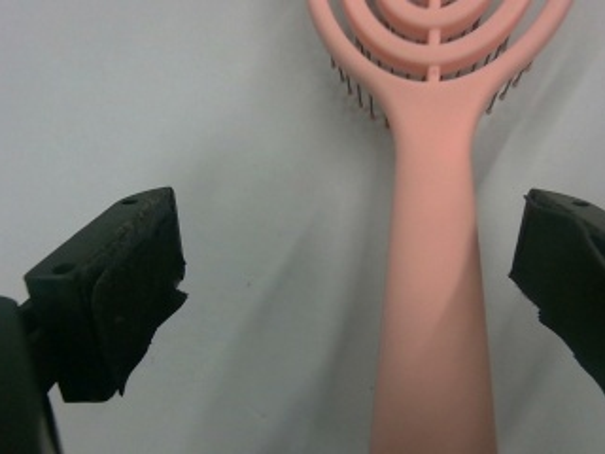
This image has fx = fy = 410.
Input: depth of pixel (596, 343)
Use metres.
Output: Around 0.070 m.
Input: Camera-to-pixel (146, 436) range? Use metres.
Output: Around 0.125 m.
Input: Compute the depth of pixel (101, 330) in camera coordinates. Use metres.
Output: Around 0.068 m.
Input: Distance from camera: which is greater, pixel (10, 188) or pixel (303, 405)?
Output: Pixel (10, 188).
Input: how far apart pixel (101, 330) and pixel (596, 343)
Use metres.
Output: Around 0.085 m.
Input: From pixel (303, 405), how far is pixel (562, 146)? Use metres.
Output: Around 0.115 m.
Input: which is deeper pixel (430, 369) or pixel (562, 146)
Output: Pixel (562, 146).
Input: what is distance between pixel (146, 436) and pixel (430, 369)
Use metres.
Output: Around 0.092 m.
